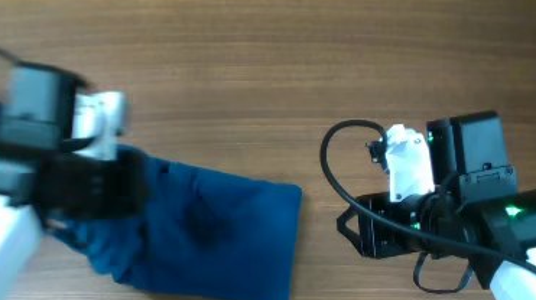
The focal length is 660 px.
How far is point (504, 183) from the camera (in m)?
0.57
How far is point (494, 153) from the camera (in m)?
0.57
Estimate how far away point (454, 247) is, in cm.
55.2
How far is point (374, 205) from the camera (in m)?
0.67
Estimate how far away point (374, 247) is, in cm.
67.2
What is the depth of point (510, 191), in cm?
57.1
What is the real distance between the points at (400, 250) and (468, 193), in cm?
12.9
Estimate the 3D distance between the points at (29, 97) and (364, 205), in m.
0.34
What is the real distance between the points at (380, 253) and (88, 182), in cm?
29.9
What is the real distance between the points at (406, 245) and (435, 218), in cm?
6.5
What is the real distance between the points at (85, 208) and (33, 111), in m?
0.12
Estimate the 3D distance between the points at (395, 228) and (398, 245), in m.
0.02
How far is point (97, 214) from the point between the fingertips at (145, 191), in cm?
10.2
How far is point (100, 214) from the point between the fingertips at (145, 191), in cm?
10.3
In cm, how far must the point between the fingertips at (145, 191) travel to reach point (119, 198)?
10.3
